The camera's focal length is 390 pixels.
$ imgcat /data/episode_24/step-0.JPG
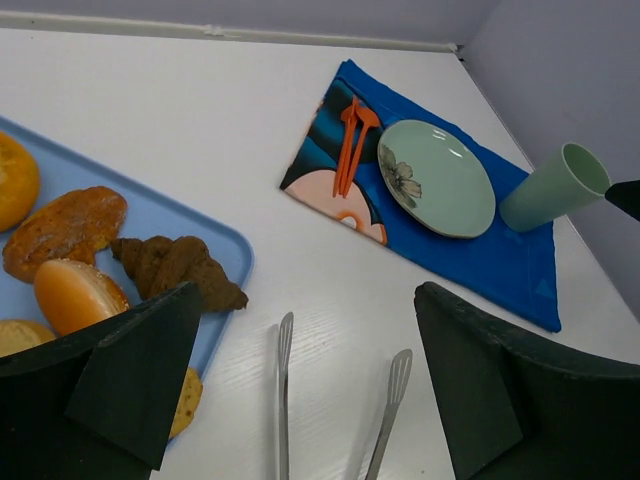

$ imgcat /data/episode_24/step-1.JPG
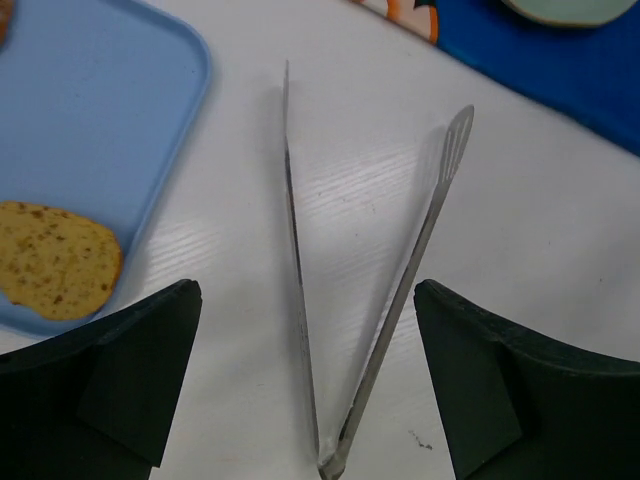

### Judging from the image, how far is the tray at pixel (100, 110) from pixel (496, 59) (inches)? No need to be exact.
About 12 inches.

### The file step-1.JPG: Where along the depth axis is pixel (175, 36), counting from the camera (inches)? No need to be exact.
About 10 inches.

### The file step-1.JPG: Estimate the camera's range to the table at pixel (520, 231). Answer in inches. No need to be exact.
About 12 inches.

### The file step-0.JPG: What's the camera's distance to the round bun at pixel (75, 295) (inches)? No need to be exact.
About 11 inches.

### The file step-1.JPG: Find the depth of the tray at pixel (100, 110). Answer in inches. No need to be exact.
About 10 inches.

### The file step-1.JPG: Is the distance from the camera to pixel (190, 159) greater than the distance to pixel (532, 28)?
Nope.

